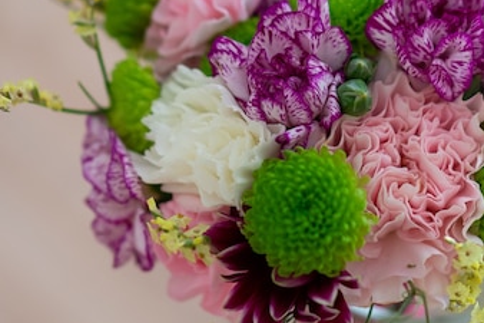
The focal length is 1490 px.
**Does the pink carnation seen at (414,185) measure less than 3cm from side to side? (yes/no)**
no

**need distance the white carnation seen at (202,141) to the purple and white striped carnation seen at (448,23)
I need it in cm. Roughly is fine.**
8

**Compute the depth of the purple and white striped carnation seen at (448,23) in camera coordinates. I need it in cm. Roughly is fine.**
41

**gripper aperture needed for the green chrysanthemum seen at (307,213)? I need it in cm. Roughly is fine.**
3

